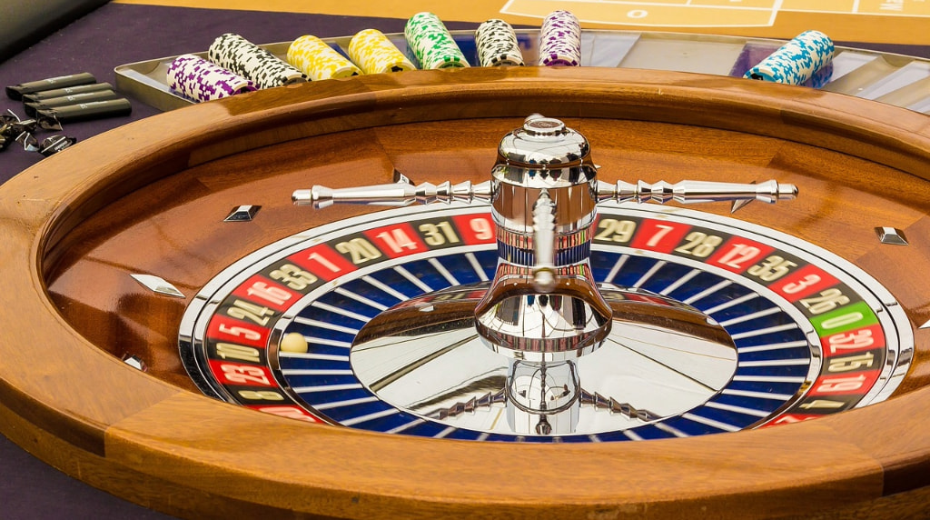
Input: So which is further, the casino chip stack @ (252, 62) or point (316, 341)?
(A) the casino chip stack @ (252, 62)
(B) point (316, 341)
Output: A
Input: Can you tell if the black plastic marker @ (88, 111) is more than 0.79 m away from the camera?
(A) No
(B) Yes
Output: B
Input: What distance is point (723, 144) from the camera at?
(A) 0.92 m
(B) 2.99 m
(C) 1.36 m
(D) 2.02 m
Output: C
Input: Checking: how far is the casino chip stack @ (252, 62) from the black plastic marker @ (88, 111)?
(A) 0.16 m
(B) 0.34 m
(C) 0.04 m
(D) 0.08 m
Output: A
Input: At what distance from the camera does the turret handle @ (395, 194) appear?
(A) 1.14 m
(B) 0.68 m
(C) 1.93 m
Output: A
